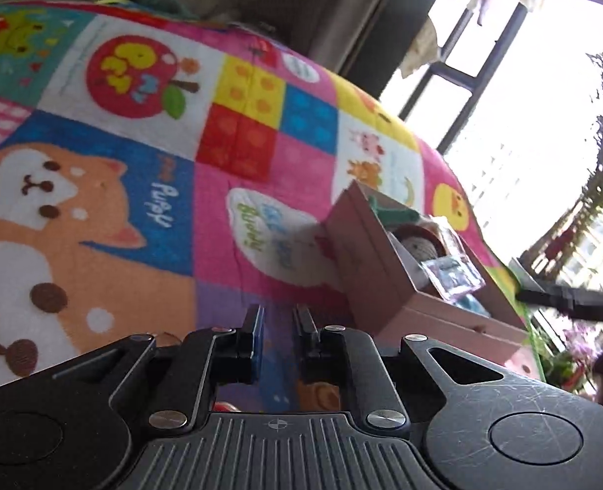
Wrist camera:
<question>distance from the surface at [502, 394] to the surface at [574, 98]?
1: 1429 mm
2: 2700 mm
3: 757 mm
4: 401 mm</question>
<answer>2</answer>
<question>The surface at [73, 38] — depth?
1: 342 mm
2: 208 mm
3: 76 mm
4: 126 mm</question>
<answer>1</answer>
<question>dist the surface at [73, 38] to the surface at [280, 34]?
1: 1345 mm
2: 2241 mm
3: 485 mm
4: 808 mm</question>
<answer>4</answer>
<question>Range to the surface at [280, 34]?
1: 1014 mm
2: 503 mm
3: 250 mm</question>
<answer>1</answer>
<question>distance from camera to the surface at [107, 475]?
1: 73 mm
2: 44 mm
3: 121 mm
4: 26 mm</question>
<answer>2</answer>
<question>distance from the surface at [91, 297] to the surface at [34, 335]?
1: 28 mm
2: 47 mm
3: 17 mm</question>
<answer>2</answer>
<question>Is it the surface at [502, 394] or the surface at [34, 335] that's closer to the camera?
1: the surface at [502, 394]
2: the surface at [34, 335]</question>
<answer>1</answer>
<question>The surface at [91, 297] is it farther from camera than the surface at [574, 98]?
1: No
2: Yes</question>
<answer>1</answer>
